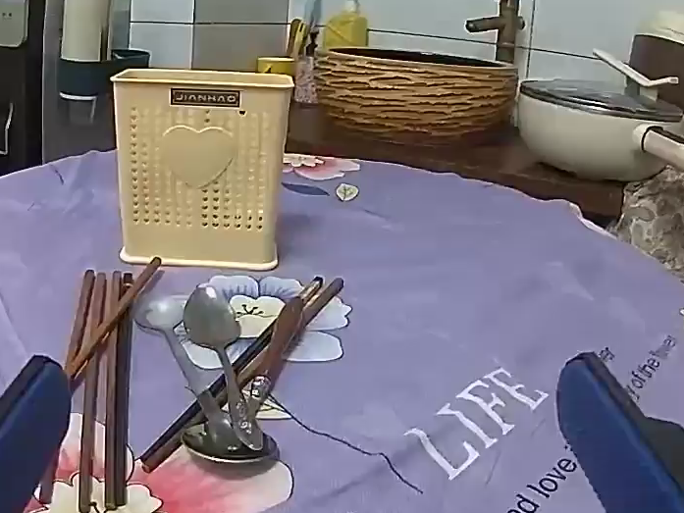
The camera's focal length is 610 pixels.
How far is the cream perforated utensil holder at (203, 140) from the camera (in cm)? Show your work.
Real span ≈ 13.0 cm
Edges: (118, 163), (281, 173)
Span in the image = √((281 - 118)² + (173 - 163)²) = 163 px
Distance from the camera = focal length × real span / span in the image = 610 × 13.0 / 163 = 48.7 cm
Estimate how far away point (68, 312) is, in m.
0.398
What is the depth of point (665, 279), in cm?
49.9
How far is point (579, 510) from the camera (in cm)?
23.9
